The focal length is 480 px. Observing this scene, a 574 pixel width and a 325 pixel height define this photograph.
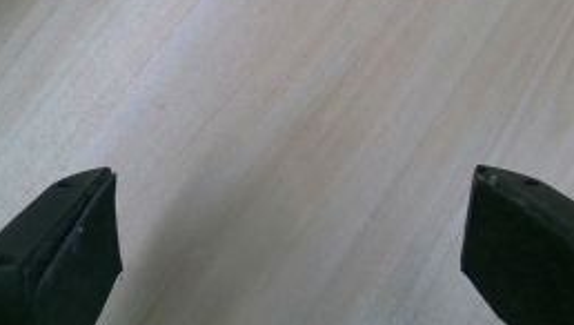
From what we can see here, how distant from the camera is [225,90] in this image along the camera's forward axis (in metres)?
0.147

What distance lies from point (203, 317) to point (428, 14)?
0.393ft

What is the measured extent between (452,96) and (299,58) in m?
0.052

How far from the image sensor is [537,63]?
0.170 metres

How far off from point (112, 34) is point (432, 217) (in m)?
0.114

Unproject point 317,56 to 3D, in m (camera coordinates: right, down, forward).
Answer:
(0.009, -0.033, 0.154)

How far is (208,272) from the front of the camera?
140 millimetres

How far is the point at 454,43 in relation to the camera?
0.538ft

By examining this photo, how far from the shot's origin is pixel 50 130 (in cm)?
13.5

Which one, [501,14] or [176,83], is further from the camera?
[501,14]

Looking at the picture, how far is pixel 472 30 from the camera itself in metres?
0.166

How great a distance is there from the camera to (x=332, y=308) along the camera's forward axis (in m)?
0.146

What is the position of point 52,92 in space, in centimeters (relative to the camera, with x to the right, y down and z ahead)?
(-6.9, -2.1, 13.6)

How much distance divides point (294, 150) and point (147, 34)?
0.057 metres

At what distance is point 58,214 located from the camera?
7.3cm

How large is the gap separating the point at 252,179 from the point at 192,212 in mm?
21

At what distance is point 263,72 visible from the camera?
0.150m

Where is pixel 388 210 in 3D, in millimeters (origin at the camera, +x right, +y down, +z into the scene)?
(31, 15, 153)

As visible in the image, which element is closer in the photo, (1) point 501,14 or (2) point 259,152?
(2) point 259,152
